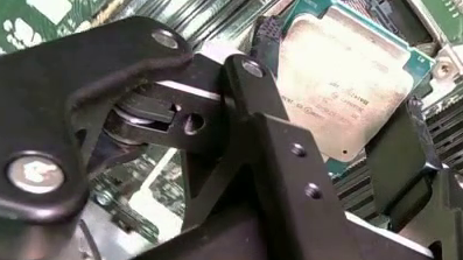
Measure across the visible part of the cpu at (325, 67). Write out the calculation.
Real span ≈ 4.6 cm
Edges: (281, 29), (386, 119)
Apparent span = √((386 - 281)² + (119 - 29)²) = 138 px
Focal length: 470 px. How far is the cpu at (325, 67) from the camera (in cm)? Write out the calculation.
Depth = focal length × real span / apparent span = 470 × 4.6 / 138 = 15.7 cm
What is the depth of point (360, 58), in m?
0.144
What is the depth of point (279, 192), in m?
0.078
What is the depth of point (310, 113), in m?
0.154
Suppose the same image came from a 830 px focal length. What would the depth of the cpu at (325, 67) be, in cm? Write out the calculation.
Depth = focal length × real span / apparent span = 830 × 4.6 / 138 = 27.7 cm
